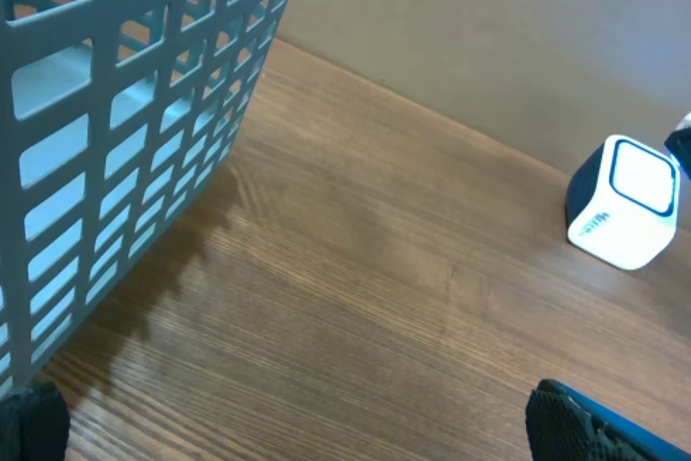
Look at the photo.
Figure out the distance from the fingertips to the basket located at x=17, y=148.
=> around 89 mm
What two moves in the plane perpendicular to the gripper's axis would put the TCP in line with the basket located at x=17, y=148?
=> left by 68 mm / up by 45 mm
